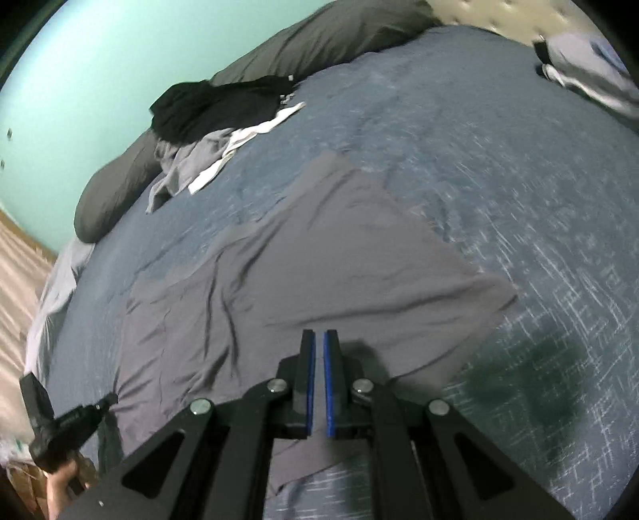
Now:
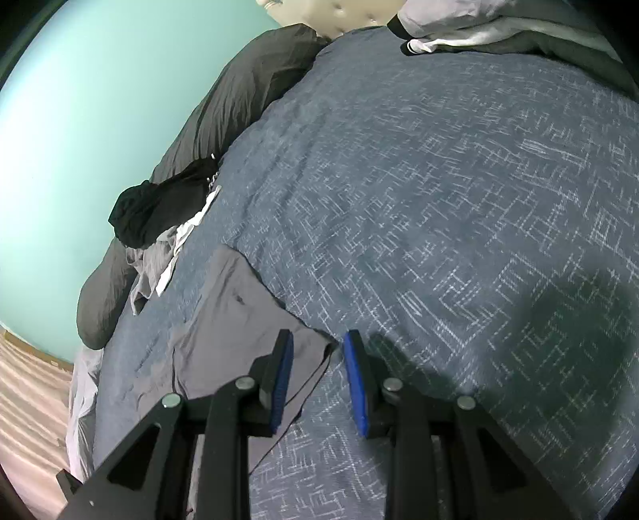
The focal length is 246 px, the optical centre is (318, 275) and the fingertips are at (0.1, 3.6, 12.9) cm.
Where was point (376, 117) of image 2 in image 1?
[519, 110]
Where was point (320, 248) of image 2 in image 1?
[491, 195]
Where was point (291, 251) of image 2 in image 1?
[451, 183]
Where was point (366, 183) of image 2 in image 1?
[527, 159]
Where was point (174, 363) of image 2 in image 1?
[218, 270]
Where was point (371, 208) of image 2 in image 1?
[535, 183]
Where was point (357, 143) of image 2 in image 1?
[505, 122]
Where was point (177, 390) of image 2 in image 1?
[214, 311]
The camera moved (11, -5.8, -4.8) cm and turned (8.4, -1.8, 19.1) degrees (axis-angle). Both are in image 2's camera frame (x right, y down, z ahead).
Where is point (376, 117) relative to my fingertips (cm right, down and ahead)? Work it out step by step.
In image 1: (519, 110)
Lens distortion: too large to triangulate
Estimated depth ≈ 24.3 cm
Right of the camera ≈ 6.8 cm
Down from the camera ≈ -18.7 cm
From the fingertips = (right, down, depth) - fingertips = (6.8, -18.7, 24.3) - (0.1, 3.6, 12.9) = (6.7, -22.3, 11.4) cm
If I closed now, would that point be between the fingertips? no
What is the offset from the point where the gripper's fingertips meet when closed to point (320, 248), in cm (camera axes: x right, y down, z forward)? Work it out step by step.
In image 1: (491, 195)
Lens distortion: too large to triangulate
Estimated depth ≈ 20.3 cm
Right of the camera = (x - centre x) * depth / focal length = (320 - 318) * 20.3 / 246 = 0.2 cm
Down from the camera = (y - centre y) * depth / focal length = (248 - 275) * 20.3 / 246 = -2.2 cm
From the fingertips = (right, down, depth) - fingertips = (0.2, -2.2, 20.3) - (0.1, 3.6, 12.9) = (0.1, -5.8, 7.4) cm
If I closed now, would that point be between the fingertips? no
